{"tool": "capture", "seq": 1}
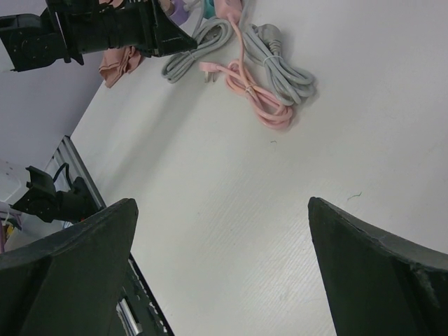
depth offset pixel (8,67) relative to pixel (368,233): 31 centimeters
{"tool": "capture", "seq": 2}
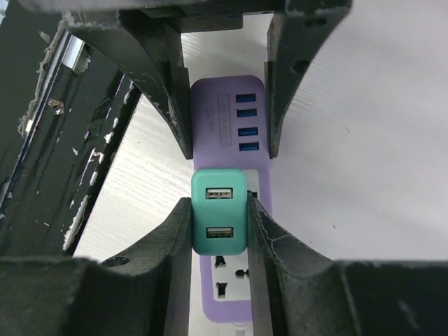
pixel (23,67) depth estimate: 23 centimeters
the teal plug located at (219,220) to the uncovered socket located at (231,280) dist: 7 centimeters
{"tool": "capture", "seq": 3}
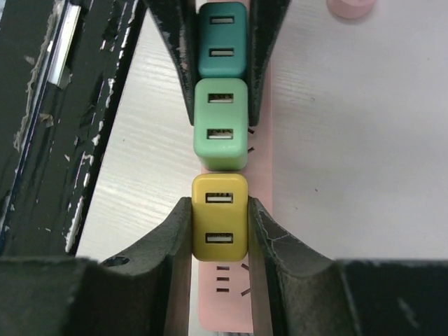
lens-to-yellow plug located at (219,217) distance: 13 centimeters
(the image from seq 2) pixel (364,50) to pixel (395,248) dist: 15 centimeters
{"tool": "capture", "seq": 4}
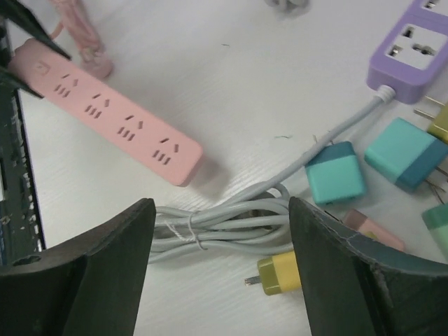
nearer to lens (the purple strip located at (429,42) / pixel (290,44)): the purple strip located at (429,42)
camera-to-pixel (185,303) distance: 28 centimeters
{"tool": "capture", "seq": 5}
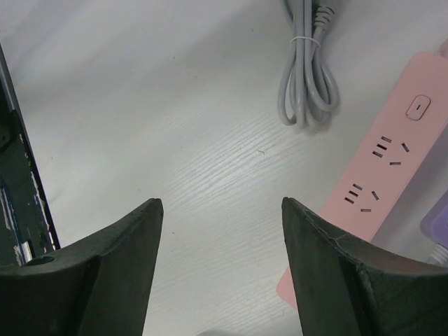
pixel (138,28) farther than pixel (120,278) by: 32 centimeters
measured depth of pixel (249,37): 34 centimeters
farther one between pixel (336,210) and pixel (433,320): pixel (336,210)
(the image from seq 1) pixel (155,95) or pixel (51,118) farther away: pixel (51,118)
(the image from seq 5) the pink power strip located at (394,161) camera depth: 23 centimeters
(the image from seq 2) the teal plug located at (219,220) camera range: 14 centimeters
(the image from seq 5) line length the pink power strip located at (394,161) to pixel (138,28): 35 centimeters
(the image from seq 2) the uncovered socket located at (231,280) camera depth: 19 centimeters
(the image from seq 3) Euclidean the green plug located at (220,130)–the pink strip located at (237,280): 9 centimeters
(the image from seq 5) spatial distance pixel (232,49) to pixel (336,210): 21 centimeters
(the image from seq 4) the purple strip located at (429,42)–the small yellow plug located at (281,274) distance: 22 centimeters
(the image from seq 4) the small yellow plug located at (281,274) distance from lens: 22 centimeters
